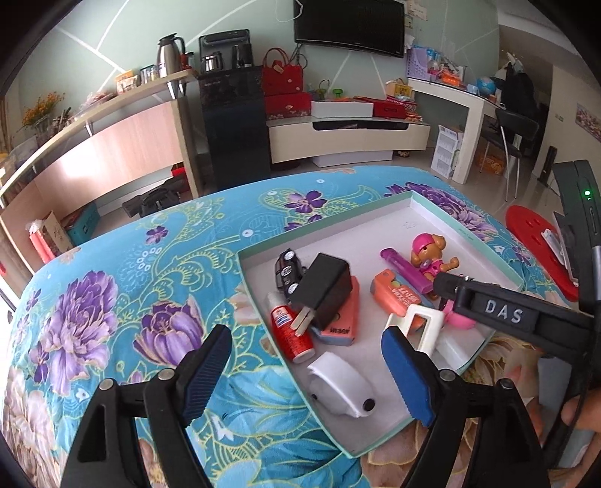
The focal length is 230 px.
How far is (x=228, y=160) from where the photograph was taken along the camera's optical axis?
1104 millimetres

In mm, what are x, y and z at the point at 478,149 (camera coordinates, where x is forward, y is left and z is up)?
(1658, -1792, 1196)

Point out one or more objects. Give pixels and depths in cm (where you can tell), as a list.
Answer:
- dark cabinet [232, 123]: 97.1 cm
- black charger [323, 288]: 17.3 cm
- red tube [291, 334]
- TV bench [349, 134]: 127.1 cm
- pink toy dog [428, 252]: 23.5 cm
- white ribbed clip [422, 330]

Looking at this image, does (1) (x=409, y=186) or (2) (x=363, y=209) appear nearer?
(2) (x=363, y=209)

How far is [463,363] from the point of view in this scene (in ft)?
0.51

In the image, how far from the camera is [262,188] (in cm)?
38.9

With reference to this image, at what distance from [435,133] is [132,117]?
2.53m

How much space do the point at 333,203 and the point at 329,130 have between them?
110.9 centimetres

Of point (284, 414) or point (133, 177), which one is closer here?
point (284, 414)

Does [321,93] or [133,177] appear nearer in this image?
[133,177]

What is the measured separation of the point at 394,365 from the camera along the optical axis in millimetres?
91

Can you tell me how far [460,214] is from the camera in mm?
338

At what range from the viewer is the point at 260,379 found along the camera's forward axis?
7.12 inches

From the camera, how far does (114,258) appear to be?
283mm

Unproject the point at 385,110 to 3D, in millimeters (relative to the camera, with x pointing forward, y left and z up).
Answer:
(1318, -580, 1108)

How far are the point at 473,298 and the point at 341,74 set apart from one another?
1833 millimetres

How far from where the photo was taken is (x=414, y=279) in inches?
8.63

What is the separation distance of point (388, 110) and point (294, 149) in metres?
0.81
